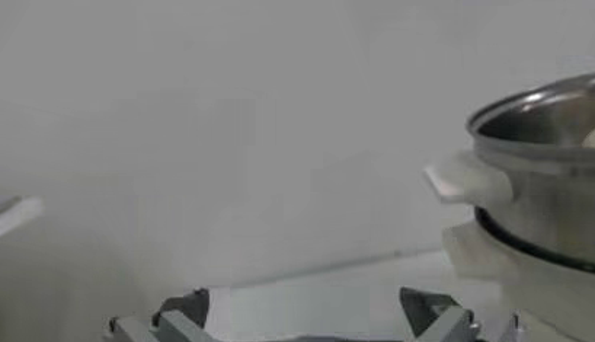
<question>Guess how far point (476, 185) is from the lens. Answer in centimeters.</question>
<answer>Approximately 31.7 centimetres.</answer>
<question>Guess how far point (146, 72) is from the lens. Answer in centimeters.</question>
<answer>Approximately 65.6 centimetres.</answer>
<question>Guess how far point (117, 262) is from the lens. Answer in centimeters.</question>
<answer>Approximately 72.2 centimetres.</answer>
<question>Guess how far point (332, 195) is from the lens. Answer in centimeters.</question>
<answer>Approximately 67.5 centimetres.</answer>
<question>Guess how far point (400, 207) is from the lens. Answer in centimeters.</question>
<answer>Approximately 67.2 centimetres.</answer>
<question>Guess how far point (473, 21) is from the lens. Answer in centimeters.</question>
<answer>Approximately 60.9 centimetres.</answer>
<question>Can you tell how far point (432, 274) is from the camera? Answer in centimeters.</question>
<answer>Approximately 61.3 centimetres.</answer>
